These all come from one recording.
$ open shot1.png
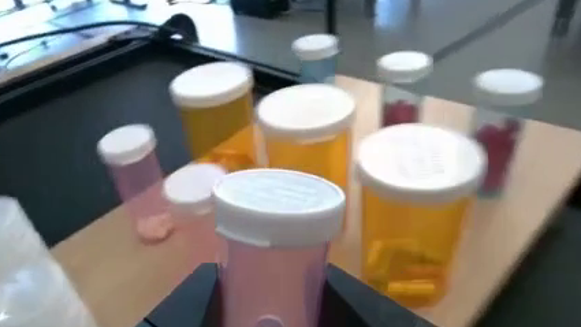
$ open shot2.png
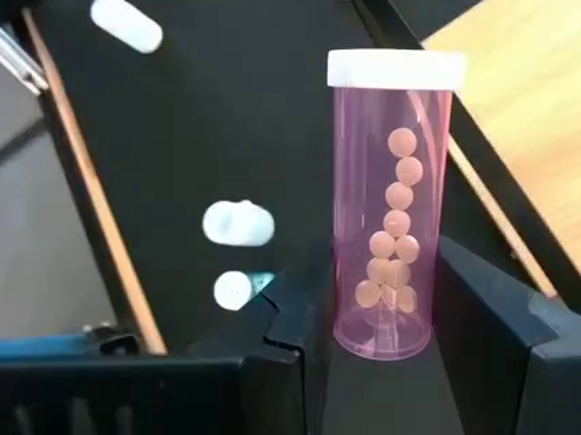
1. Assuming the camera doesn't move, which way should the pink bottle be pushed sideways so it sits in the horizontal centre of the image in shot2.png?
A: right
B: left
B
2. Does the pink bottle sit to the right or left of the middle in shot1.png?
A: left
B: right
A
